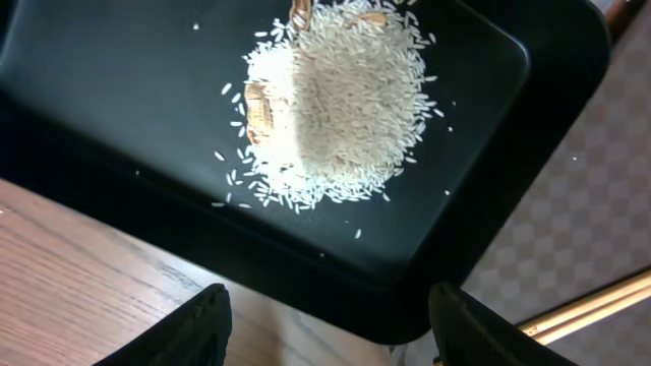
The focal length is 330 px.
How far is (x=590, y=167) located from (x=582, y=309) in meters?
0.098

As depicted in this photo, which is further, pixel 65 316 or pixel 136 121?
pixel 65 316

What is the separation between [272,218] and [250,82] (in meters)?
0.076

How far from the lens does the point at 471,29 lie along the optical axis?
175 millimetres

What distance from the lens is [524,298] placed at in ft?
0.712

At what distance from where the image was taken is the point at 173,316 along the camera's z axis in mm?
71

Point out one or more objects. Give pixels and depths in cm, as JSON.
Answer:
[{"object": "black tray", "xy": [102, 82], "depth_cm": 17.1}]

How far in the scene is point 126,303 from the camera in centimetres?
20.5

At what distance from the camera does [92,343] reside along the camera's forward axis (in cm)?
21.0

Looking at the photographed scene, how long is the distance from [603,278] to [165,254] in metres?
0.283

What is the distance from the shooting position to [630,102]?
189 mm

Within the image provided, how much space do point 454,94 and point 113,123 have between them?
18.7cm

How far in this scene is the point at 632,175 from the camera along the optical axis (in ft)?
0.658

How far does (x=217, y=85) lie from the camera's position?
17.5 centimetres

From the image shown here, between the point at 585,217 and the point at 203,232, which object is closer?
the point at 203,232

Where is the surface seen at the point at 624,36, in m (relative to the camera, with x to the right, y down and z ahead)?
(0.163, -0.081, 0.180)

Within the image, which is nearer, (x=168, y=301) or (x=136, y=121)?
(x=136, y=121)

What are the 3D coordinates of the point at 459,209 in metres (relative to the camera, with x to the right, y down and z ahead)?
(0.076, 0.015, 0.192)
